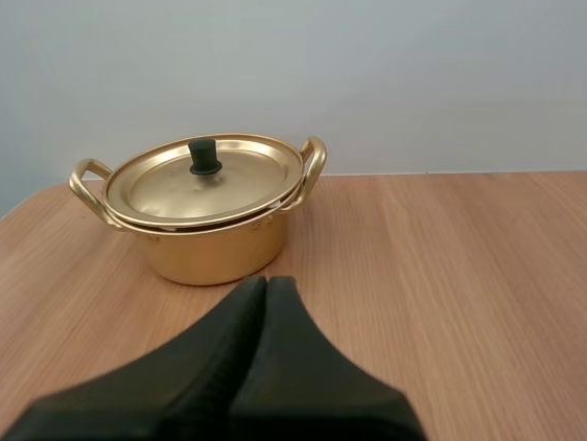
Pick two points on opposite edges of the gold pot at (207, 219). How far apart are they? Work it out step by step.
Actual size: about 12.4 cm
Opposite edges: (191, 138), (220, 282)
Apparent size = sqrt((220 - 191)^2 + (282 - 138)^2) = 147 px
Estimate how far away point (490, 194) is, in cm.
45.1
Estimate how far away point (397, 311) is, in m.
0.307
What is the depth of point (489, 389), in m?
0.248
